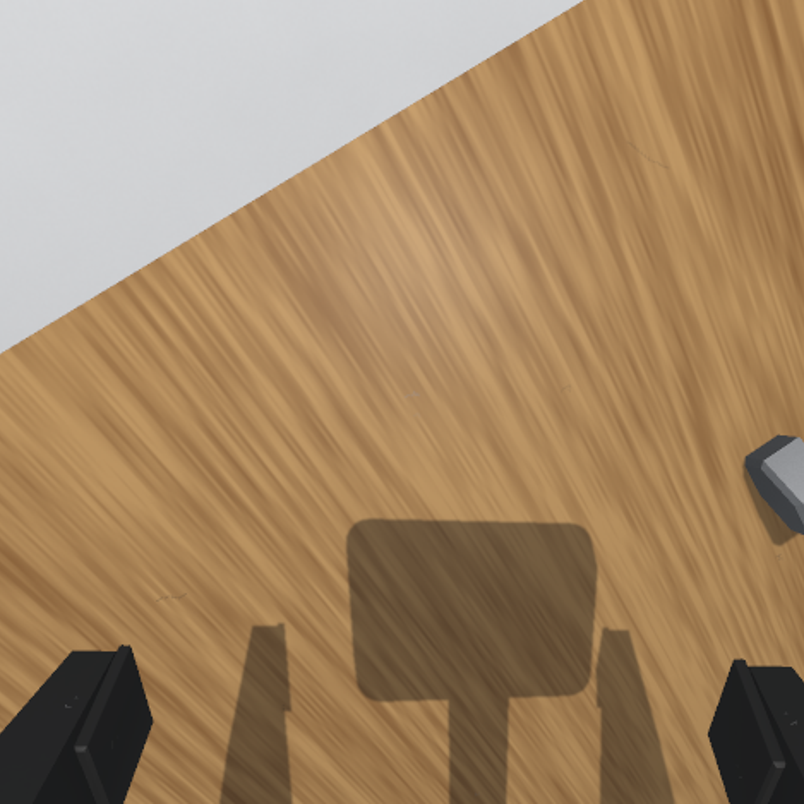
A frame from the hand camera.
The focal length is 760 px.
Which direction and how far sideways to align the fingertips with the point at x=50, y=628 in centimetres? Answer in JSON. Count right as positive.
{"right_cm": -9.4}

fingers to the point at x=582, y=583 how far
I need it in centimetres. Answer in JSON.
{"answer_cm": 12.2}

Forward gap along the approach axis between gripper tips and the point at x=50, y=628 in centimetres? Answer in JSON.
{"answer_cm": 5.8}

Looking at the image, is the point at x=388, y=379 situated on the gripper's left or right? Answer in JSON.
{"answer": "left"}

